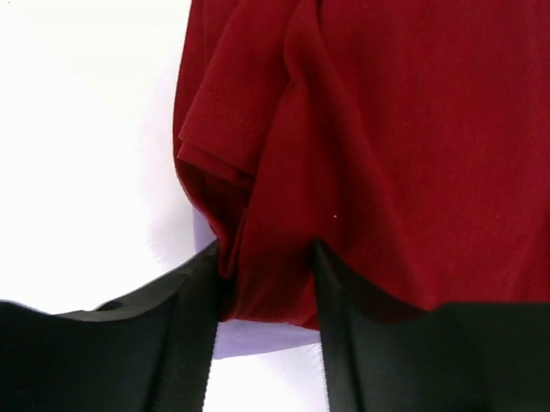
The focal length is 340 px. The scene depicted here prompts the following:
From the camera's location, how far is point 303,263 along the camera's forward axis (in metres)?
0.143

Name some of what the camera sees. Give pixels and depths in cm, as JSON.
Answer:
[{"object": "dark red t-shirt", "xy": [378, 129], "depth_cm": 14.5}]

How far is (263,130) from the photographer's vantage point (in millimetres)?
135

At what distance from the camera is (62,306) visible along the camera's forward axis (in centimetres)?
17.4

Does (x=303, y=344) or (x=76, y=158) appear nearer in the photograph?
(x=76, y=158)

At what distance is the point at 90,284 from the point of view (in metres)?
0.178

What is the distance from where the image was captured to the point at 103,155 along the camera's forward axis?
179 mm

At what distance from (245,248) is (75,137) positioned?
118mm

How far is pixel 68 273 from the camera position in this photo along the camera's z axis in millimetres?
175

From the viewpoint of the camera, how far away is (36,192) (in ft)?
0.564

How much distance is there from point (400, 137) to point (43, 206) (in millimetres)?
180

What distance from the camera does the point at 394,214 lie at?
146 millimetres

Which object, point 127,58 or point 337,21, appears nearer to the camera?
point 337,21

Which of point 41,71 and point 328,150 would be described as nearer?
point 328,150

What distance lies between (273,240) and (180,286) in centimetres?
5.0

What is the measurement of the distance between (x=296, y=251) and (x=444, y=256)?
74 millimetres

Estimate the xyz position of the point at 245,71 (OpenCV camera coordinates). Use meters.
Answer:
(-0.015, -0.052, 0.133)

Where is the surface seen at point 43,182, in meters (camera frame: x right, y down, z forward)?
(-0.124, -0.011, 0.173)
